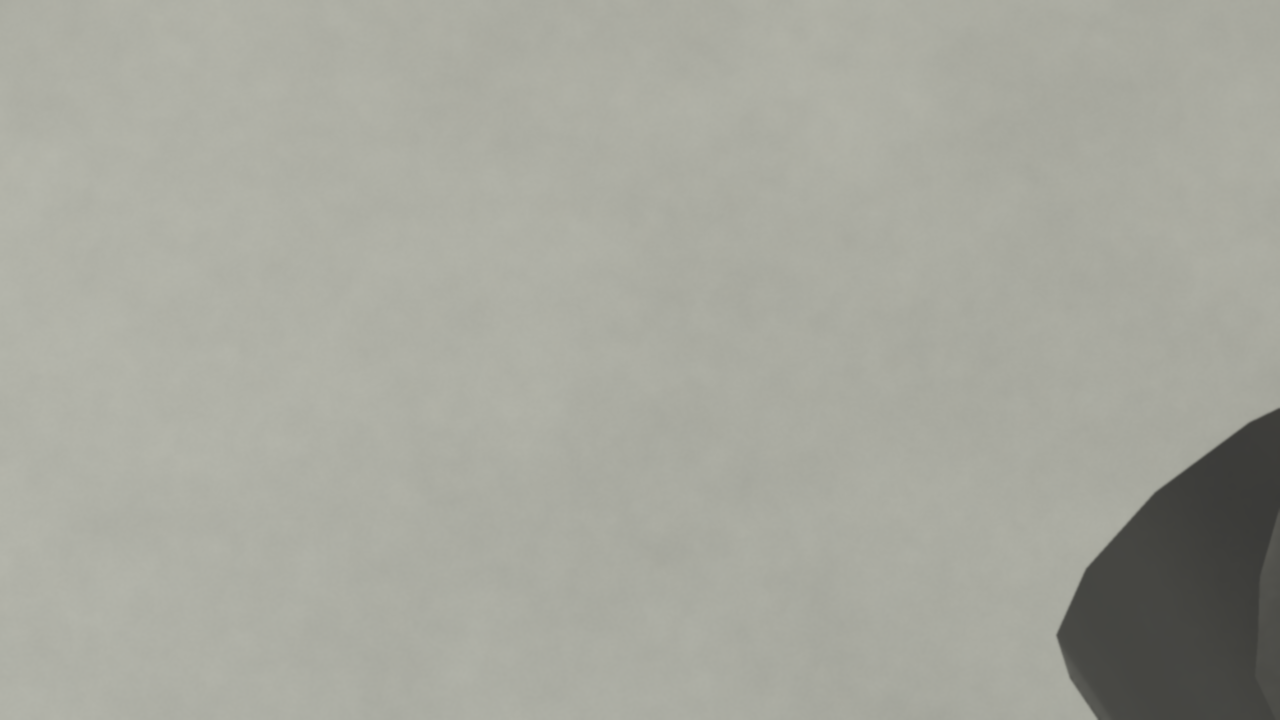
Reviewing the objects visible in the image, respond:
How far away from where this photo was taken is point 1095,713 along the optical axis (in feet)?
2.782

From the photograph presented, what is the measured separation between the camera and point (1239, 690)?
2.627 ft

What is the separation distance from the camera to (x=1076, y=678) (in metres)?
0.845

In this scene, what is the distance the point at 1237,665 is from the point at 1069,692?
0.701ft

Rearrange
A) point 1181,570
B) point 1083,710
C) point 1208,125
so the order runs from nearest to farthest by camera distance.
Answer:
point 1181,570 < point 1083,710 < point 1208,125

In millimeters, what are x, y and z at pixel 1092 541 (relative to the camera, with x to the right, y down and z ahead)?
(94, 38, 1033)

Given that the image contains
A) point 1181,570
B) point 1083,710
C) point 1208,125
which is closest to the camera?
point 1181,570

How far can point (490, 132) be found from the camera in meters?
1.090

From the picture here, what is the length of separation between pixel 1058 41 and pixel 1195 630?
31.7 cm

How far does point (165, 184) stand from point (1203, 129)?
0.228 metres

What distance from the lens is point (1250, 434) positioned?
2.658 ft

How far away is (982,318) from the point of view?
41.85 inches

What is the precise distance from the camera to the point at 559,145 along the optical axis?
1088 millimetres

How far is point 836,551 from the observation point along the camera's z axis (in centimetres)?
103.2

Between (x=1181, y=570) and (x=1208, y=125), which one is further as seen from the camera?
(x=1208, y=125)

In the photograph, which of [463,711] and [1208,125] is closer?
[463,711]

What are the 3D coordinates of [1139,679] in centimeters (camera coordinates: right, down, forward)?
(8.2, 5.3, 81.8)

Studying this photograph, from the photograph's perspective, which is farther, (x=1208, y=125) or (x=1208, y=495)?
(x=1208, y=125)

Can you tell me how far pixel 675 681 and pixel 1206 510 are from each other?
0.748 feet

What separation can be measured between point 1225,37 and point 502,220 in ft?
0.548

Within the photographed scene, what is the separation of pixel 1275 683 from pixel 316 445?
30.9 centimetres

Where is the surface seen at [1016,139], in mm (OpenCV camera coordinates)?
(83, -48, 1088)

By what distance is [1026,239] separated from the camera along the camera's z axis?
3.523 feet
